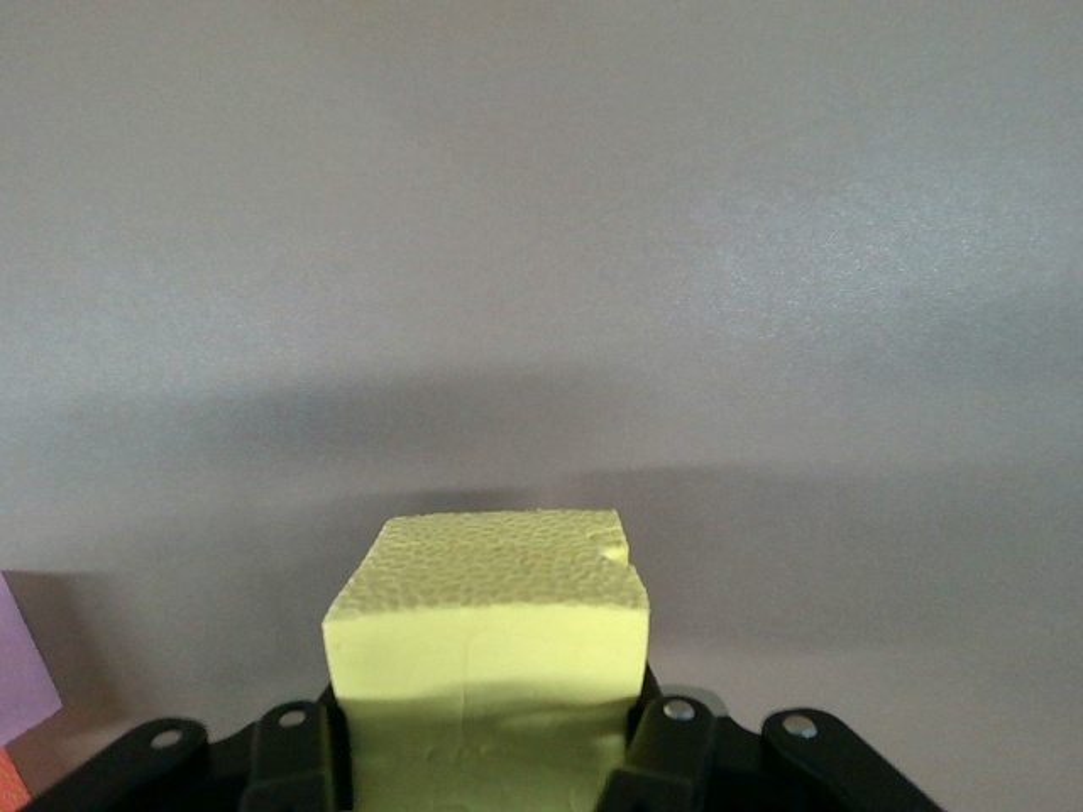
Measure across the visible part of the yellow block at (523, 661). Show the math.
Actual span ≈ 5.7 cm
Edge pixels: (329, 661), (645, 661)
Apparent span = 645 − 329 = 316 px
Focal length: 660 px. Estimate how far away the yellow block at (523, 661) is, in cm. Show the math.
Distance = focal length × actual span ÷ apparent span = 660 × 5.7 ÷ 316 = 11.9 cm
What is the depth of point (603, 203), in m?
0.232
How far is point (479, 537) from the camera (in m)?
0.150
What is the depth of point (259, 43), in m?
0.237
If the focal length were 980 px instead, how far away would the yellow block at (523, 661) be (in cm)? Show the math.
Distance = focal length × actual span ÷ apparent span = 980 × 5.7 ÷ 316 = 17.7 cm
